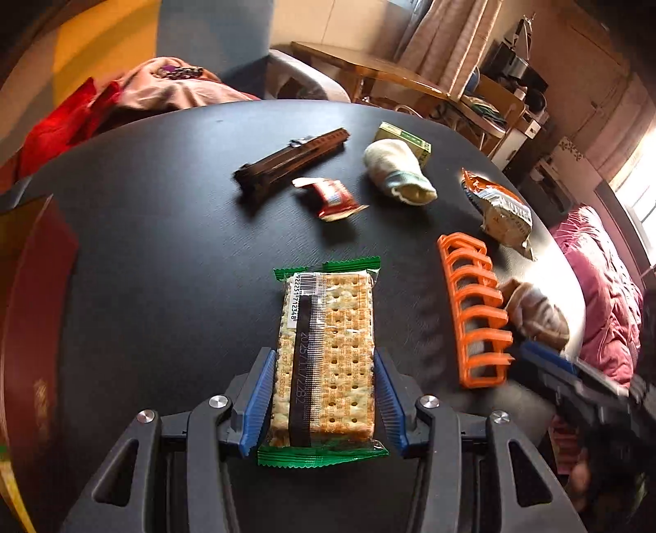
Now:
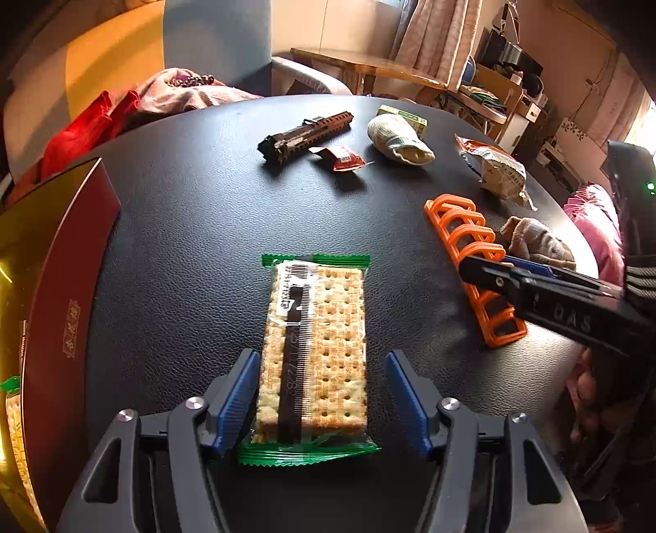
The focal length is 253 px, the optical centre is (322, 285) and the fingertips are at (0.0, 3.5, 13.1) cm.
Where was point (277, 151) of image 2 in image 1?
[255, 186]
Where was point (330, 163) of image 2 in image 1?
[317, 205]
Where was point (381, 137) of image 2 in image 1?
[379, 171]
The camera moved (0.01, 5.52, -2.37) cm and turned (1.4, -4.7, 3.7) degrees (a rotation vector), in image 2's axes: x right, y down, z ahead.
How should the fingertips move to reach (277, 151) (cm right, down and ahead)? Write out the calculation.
Match in image 1: (255, 186)
Lens distortion: too large to triangulate
Estimated depth ≈ 20.9 cm
Right of the camera ≈ -4.2 cm
Down from the camera ≈ -12.5 cm
Offset = (right, down, depth) - fingertips = (-4.2, -12.5, 20.9) - (0.0, 3.5, 13.1) = (-4.2, -16.0, 7.8) cm
Is that point where the fingertips would close? no
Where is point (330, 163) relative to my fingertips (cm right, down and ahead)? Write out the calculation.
Match in image 1: (317, 205)
Lens distortion: too large to triangulate
Estimated depth ≈ 22.1 cm
Right of the camera ≈ 0.8 cm
Down from the camera ≈ -11.7 cm
Offset = (right, down, depth) - fingertips = (0.8, -11.7, 22.1) - (0.0, 3.5, 13.1) = (0.8, -15.2, 9.0) cm
Is that point where the fingertips would close? no
